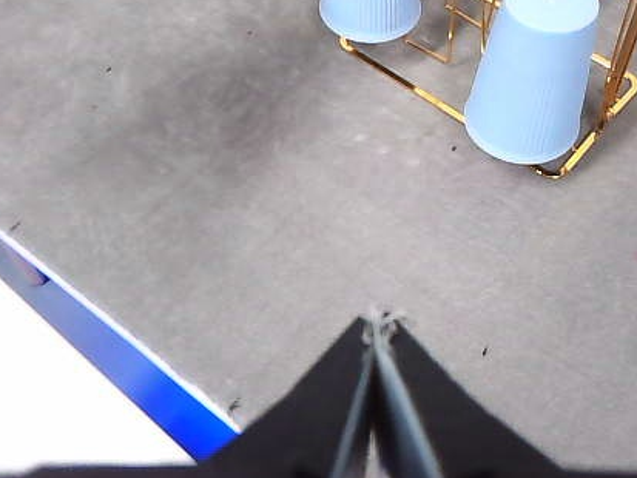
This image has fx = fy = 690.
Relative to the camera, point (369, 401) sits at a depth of 11.5 centimeters.
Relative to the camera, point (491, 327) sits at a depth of 45.2 centimeters.
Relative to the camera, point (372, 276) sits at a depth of 47.9 centimeters.
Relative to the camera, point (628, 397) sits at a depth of 42.1 centimeters.
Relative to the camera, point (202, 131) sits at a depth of 55.2 centimeters.
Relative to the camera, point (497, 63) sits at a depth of 42.0 centimeters.
